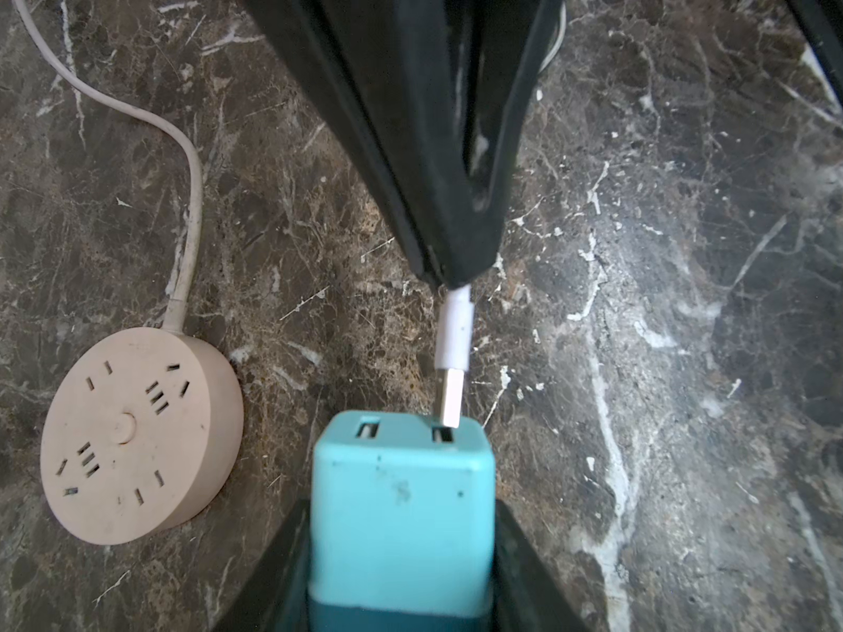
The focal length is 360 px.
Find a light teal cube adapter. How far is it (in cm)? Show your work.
Position in the image: (403, 501)
Edges: (311, 519), (493, 527)
Span in the image = √((493 − 311)² + (527 − 519)²) = 182 px
Actual span ≈ 3.9 cm
Depth = focal length × actual span / span in the image = 360 × 3.9 / 182 = 7.7 cm
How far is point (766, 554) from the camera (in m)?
0.148
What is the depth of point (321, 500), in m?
0.076
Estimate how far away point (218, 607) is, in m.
0.181
